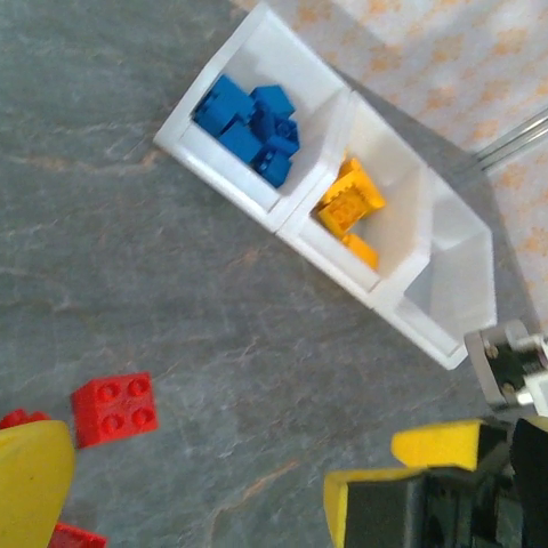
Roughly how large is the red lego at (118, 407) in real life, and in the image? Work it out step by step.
True size ≈ 4.6 cm
Endpoints: (74, 416), (154, 401)
Size in the image = √((154 - 74)² + (416 - 401)²) = 81 px
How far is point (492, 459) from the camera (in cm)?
21.1
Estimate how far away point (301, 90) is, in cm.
45.8
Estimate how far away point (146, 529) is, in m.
0.252
